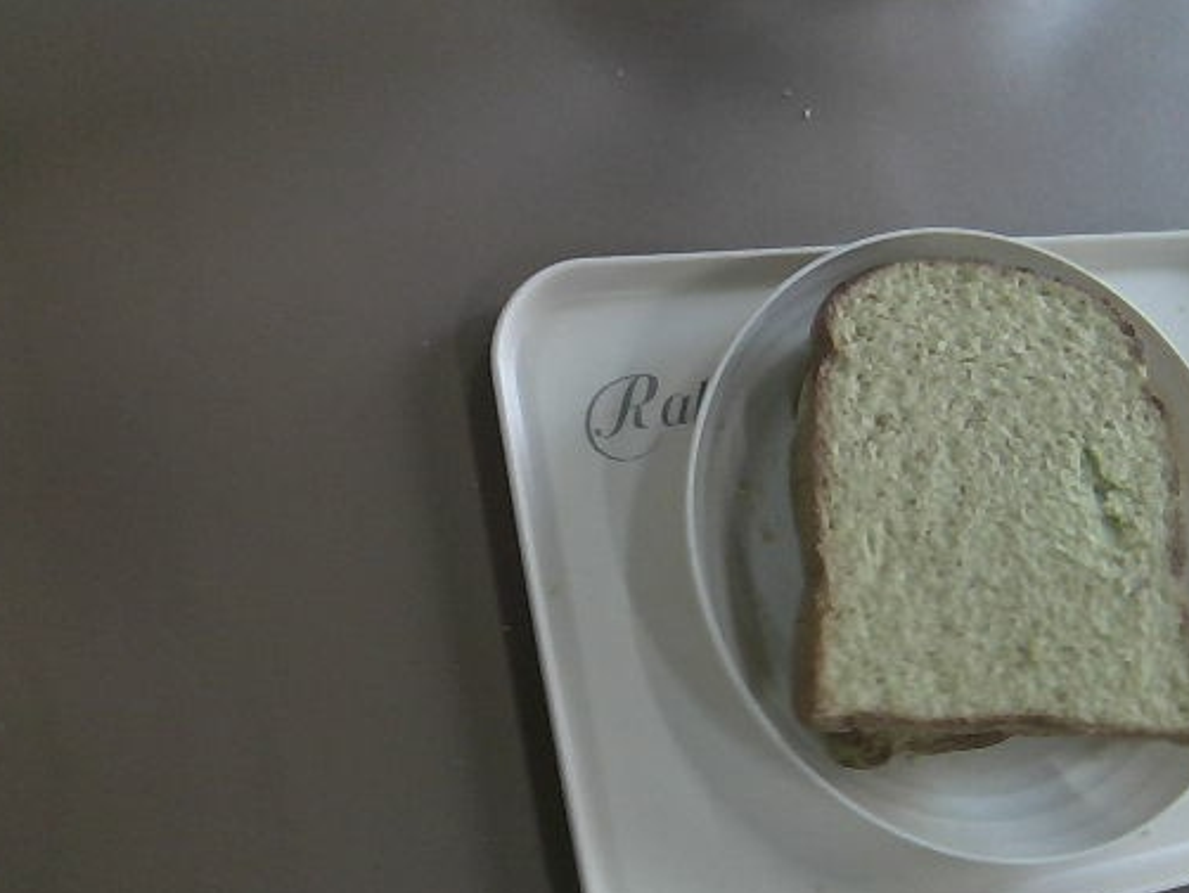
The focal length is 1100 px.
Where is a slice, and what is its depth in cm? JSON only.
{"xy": [986, 472], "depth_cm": 31.9}
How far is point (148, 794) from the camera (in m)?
0.299
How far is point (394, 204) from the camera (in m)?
0.347
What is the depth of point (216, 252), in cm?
33.1
